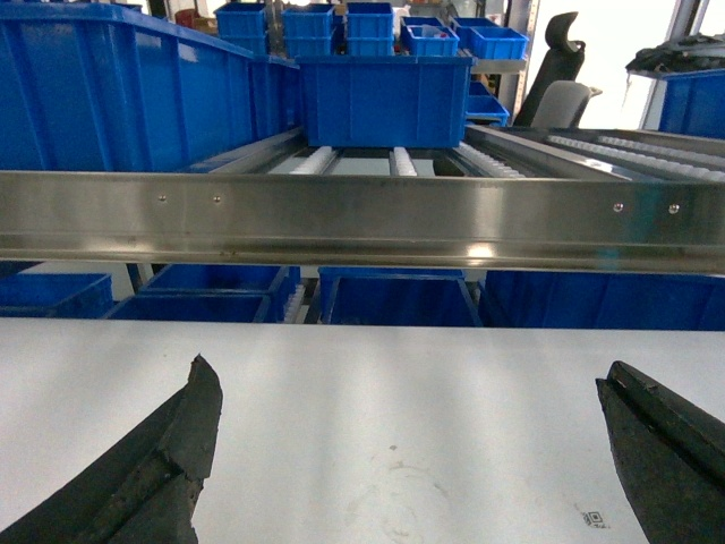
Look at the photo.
(1) I want to know how far the point at (x=293, y=509) is from the camera.
[A] 0.610m [B] 0.345m
Solution: [B]
(2) Is the point at (x=690, y=519) in front of the point at (x=383, y=255), as seen from the camera?
[A] No [B] Yes
Solution: [B]
(3) camera to the point at (x=93, y=155) distance pls
[A] 0.123m [B] 0.240m [C] 0.472m [D] 0.062m
Solution: [C]
(4) Looking at this photo, what's the depth of the point at (x=170, y=195)?
[A] 0.933m [B] 0.470m
Solution: [B]
